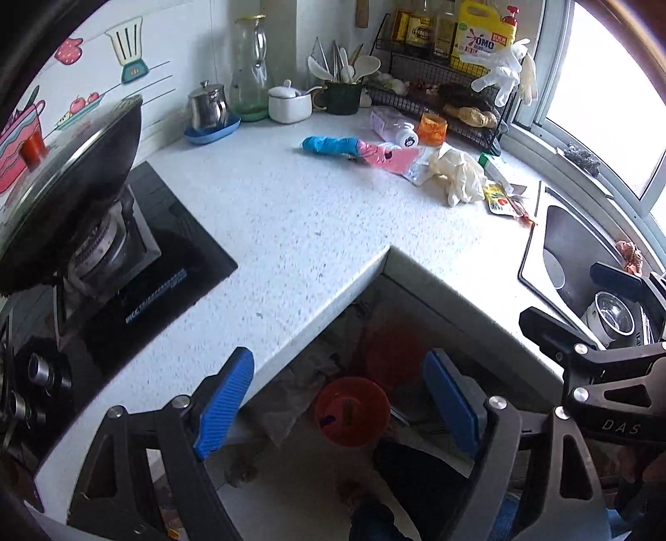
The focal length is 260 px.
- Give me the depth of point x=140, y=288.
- 225 mm.
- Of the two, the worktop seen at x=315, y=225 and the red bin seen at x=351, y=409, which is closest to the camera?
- The worktop.
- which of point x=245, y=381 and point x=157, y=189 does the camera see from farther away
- Point x=157, y=189.
